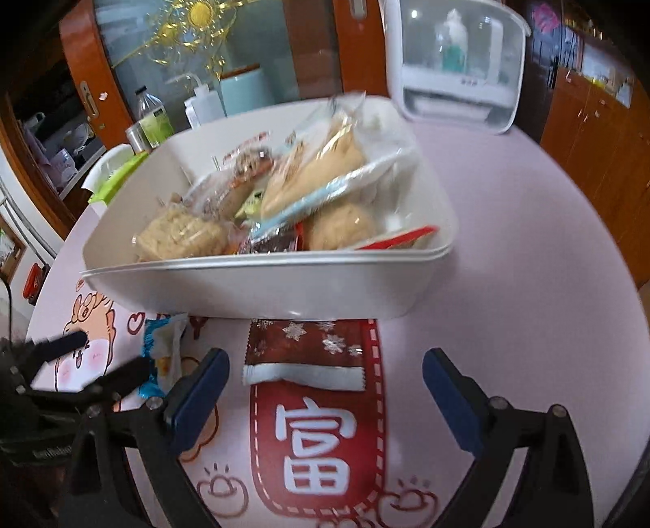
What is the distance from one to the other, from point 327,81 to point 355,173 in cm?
50.9

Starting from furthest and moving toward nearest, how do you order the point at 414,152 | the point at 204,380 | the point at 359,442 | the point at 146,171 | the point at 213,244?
the point at 146,171 → the point at 213,244 → the point at 414,152 → the point at 359,442 → the point at 204,380

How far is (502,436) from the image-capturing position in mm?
49

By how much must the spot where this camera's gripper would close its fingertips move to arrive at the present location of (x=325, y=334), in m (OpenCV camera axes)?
(-0.001, 0.003, 0.049)

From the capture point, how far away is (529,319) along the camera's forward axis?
0.531 feet

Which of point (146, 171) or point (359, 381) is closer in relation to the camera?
point (359, 381)

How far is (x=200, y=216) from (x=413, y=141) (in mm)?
192

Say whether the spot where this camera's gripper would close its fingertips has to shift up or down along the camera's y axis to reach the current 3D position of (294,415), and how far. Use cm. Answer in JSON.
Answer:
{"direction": "down", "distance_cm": 5.7}

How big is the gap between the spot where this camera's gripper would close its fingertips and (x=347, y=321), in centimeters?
5.7

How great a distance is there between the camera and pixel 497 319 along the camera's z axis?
16.8 centimetres

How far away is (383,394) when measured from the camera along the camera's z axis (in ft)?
0.503

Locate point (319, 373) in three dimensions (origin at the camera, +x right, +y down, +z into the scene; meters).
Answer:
(-0.004, 0.065, 0.163)

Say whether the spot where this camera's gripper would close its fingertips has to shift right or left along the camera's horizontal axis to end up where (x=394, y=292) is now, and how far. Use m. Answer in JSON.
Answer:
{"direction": "right", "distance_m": 0.038}

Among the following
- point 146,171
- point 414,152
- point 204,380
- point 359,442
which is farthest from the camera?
point 146,171

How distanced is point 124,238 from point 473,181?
434 millimetres

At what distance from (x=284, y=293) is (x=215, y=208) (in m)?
0.135

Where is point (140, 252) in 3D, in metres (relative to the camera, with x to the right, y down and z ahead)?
(-0.171, -0.025, 0.182)

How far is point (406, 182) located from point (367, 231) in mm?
64

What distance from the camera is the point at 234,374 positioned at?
0.563ft

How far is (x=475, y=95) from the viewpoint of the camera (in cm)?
28.1

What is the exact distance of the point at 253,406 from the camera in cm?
15.7

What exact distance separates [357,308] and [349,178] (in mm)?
88

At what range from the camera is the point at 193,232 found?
173mm

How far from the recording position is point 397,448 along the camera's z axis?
13.1cm

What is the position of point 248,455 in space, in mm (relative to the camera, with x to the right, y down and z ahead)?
(-54, 124, 137)

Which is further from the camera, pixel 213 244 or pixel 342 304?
pixel 213 244

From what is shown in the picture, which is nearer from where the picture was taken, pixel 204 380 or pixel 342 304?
pixel 204 380
